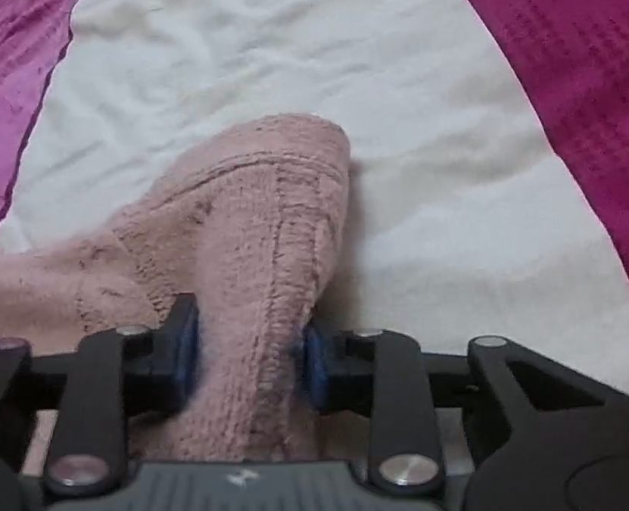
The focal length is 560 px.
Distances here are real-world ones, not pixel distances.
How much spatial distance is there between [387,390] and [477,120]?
0.128 m

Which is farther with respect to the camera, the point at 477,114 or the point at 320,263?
the point at 477,114

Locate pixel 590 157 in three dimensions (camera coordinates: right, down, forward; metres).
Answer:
(0.085, -0.027, 0.156)

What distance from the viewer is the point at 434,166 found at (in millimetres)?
182

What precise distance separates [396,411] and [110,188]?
0.221m

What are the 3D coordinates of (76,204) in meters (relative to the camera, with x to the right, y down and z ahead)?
(-0.122, -0.025, 0.271)

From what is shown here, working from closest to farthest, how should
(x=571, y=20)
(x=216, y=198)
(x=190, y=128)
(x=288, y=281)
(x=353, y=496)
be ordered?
(x=353, y=496) < (x=288, y=281) < (x=216, y=198) < (x=571, y=20) < (x=190, y=128)

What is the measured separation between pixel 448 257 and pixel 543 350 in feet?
0.136

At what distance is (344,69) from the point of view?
0.229m

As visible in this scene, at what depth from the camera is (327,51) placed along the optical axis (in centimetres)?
24.0

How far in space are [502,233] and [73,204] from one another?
214mm

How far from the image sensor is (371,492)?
6.0 centimetres

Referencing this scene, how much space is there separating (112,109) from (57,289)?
0.568 ft

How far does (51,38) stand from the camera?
446 mm

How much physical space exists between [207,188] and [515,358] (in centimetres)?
9.5

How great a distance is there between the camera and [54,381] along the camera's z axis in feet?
0.281

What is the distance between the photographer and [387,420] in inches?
2.94

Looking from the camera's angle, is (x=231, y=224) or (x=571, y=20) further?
(x=571, y=20)

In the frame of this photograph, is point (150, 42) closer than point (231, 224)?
No

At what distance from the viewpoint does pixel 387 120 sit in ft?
0.664

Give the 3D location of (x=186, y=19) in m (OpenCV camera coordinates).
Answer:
(-0.077, -0.143, 0.315)

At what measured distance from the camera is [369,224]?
178 mm

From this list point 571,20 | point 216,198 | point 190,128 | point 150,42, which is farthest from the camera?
point 150,42
